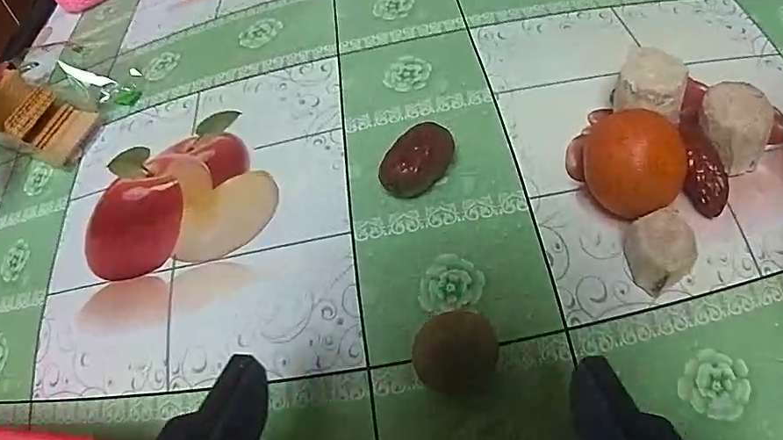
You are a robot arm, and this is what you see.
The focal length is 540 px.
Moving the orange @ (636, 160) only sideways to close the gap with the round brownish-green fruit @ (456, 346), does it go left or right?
left
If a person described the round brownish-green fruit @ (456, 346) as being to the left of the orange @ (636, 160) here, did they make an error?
no
